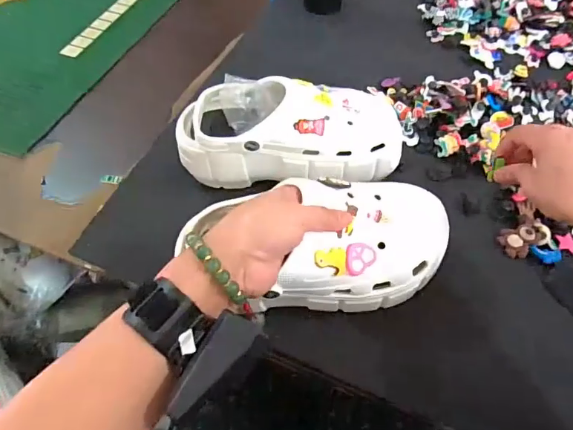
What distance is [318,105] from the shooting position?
44.6 cm

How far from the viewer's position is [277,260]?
0.332 m

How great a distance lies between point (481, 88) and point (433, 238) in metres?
0.270

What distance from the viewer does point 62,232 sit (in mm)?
656

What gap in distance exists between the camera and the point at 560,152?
1.130 feet

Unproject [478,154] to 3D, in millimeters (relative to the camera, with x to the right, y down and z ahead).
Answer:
(226, -73, 500)

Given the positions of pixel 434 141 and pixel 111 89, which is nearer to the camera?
pixel 434 141

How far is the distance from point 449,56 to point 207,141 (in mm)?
396

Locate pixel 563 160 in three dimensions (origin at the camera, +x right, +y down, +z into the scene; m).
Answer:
(0.223, -0.045, 0.341)

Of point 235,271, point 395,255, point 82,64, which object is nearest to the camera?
point 235,271

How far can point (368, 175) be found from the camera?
481mm

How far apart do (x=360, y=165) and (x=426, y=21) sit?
0.342 meters

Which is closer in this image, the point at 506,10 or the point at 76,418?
the point at 76,418

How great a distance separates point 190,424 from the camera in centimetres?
53.4

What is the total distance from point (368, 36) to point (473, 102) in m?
0.233

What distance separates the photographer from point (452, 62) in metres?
0.613

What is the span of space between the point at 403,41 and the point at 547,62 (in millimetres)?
206

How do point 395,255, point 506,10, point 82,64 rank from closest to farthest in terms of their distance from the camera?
point 395,255
point 506,10
point 82,64

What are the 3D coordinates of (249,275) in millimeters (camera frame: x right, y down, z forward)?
(-26, 42, 319)

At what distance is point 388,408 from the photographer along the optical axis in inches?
21.69

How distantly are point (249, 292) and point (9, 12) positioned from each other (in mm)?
975

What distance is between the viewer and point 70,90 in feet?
2.697

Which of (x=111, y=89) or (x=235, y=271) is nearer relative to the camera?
(x=235, y=271)
